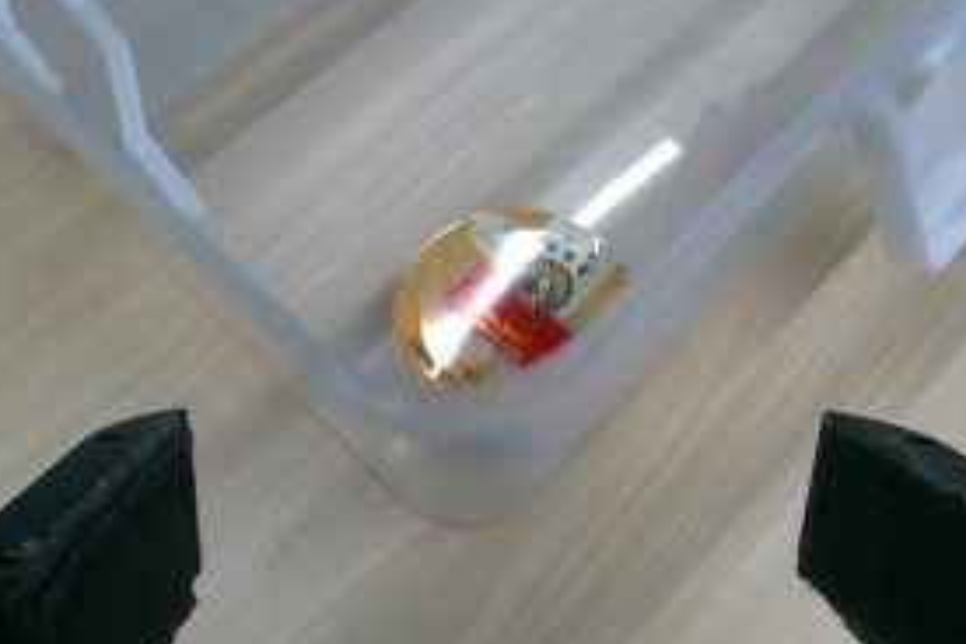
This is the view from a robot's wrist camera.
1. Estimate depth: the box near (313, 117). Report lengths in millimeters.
284 millimeters
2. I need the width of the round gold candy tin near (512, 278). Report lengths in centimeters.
6.6 centimeters
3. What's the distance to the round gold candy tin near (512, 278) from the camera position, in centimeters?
21.9 centimeters
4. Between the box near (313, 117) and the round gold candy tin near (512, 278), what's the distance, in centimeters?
11.7 centimeters
